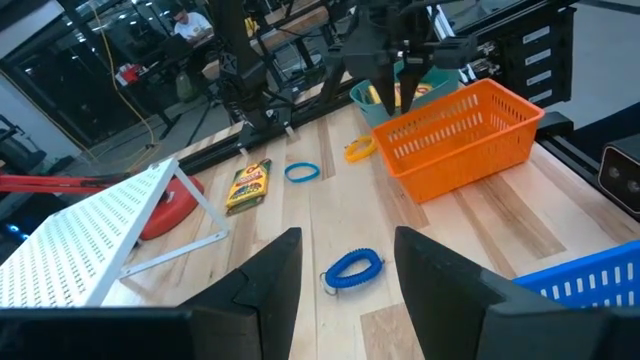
What's the along-axis gap between the gripper tips and the orange basket at <478, 149> in centimeters? No need to be exact. Number only. 21
By how much, and which way, is the orange basket at <478, 149> off to the side of the gripper in centimeters? No need to be exact. right by 14
